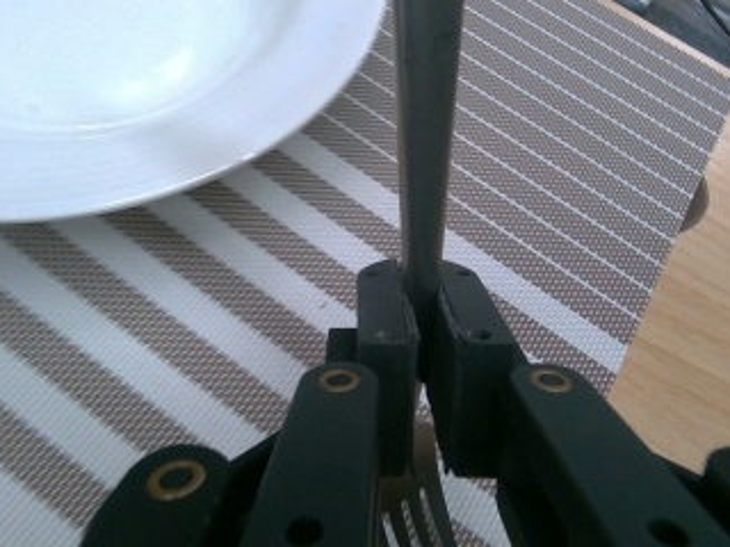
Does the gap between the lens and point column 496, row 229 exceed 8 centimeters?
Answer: Yes.
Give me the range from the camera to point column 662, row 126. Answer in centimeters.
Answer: 20.9 centimeters.
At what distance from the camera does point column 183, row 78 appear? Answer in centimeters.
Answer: 17.3 centimeters.
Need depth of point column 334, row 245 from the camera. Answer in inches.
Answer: 6.6 inches.
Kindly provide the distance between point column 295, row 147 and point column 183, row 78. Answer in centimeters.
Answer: 4.5 centimeters.
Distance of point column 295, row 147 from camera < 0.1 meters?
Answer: No.
